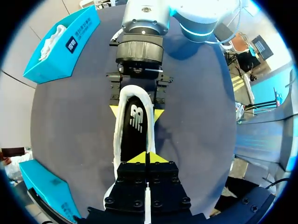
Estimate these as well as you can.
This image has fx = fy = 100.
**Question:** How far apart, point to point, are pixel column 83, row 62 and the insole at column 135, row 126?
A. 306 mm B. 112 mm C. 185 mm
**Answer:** A

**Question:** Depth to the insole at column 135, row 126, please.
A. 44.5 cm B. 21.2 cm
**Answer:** B

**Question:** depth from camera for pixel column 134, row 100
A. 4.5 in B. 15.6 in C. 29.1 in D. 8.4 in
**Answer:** D

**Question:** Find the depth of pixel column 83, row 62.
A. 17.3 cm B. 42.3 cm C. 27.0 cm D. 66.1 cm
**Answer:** C

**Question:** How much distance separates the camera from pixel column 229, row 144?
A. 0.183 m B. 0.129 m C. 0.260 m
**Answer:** C

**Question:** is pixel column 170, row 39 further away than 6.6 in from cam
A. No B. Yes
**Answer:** B

